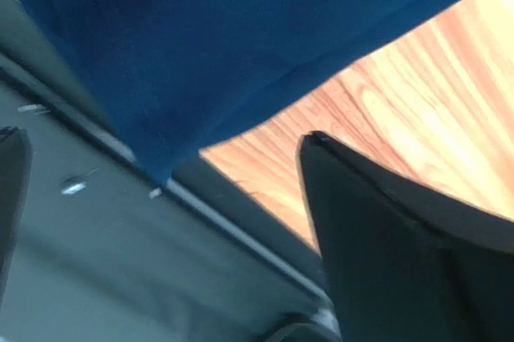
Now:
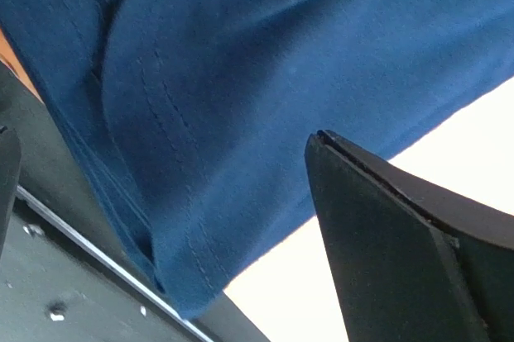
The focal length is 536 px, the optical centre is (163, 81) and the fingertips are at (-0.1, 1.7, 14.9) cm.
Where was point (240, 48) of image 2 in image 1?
out of view
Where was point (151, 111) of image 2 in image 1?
out of view
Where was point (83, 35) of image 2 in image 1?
out of view
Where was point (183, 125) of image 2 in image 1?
[117, 11]
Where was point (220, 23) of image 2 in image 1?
out of view
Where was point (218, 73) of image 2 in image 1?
out of view
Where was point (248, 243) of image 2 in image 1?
[207, 115]
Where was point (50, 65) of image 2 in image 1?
out of view
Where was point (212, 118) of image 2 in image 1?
[147, 1]
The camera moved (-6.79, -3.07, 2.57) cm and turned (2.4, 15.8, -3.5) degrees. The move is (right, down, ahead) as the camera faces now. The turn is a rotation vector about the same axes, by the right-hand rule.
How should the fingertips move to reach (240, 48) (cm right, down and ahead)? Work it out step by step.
In image 1: out of view, so can't triangulate
Estimated depth ≈ 15.2 cm
Right of the camera = (x − centre x) × depth ÷ focal length = (240 − 163) × 15.2 ÷ 536 = 2.2 cm
Down from the camera = (y − centre y) × depth ÷ focal length = (48 − 81) × 15.2 ÷ 536 = -0.9 cm
From the fingertips = (right, down, depth) − fingertips = (2.2, -0.9, 15.2) − (-0.1, 1.7, 14.9) = (2.3, -2.6, 0.3) cm
If I closed now, would that point be between the fingertips? no
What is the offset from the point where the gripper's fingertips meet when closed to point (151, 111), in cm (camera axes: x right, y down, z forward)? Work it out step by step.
In image 1: out of view, so can't triangulate
Estimated depth ≈ 14.6 cm
Right of the camera = (x − centre x) × depth ÷ focal length = (151 − 163) × 14.6 ÷ 536 = -0.3 cm
Down from the camera = (y − centre y) × depth ÷ focal length = (111 − 81) × 14.6 ÷ 536 = 0.8 cm
From the fingertips = (right, down, depth) − fingertips = (-0.3, 0.8, 14.6) − (-0.1, 1.7, 14.9) = (-0.2, -0.9, -0.3) cm
If I closed now, would that point be between the fingertips? yes
